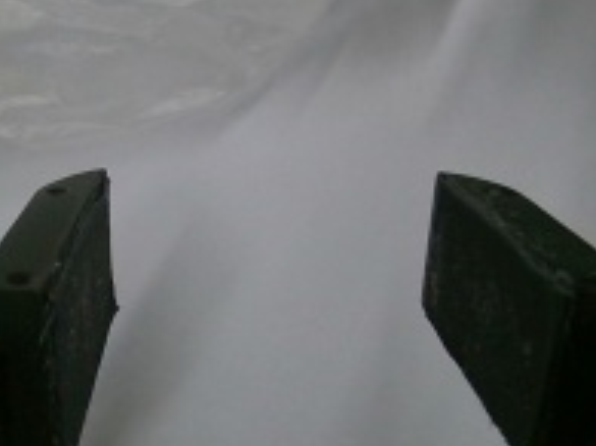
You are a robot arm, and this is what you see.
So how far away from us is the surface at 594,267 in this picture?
3.1 in

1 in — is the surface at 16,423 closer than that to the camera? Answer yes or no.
no

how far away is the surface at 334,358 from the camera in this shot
6.1 in

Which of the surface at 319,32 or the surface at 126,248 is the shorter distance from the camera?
the surface at 126,248

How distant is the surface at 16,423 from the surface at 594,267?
2.6 in

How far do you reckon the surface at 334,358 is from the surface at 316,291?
0.6 in

